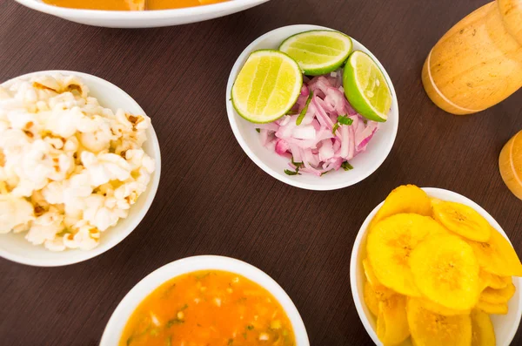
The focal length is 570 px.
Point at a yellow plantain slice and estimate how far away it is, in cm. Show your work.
Pixel: (398, 248)
Opposite edges: (385, 286), (411, 213)
Span in the image = √((411 - 385)² + (286 - 213)²) = 77 px
Real span ≈ 4.6 cm
Depth = focal length × real span / span in the image = 570 × 4.6 / 77 = 34.1 cm
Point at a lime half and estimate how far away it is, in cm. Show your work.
Pixel: (266, 86)
Opposite edges: (244, 118), (288, 56)
Span in the image = √((288 - 244)² + (118 - 56)²) = 76 px
Real span ≈ 4.9 cm
Depth = focal length × real span / span in the image = 570 × 4.9 / 76 = 36.8 cm
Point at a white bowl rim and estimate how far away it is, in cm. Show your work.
Pixel: (267, 167)
Opposite edges: (230, 71), (378, 167)
Span in the image = √((378 - 230)² + (167 - 71)²) = 176 px
Real span ≈ 11.7 cm
Depth = focal length × real span / span in the image = 570 × 11.7 / 176 = 37.9 cm
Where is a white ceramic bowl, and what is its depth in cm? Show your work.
Pixel: (280, 162)
Opposite edges: (230, 75), (374, 171)
Span in the image = √((374 - 230)² + (171 - 75)²) = 173 px
Real span ≈ 11.7 cm
Depth = focal length × real span / span in the image = 570 × 11.7 / 173 = 38.5 cm
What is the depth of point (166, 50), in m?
0.405
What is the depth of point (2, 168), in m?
0.315
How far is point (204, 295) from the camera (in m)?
0.347
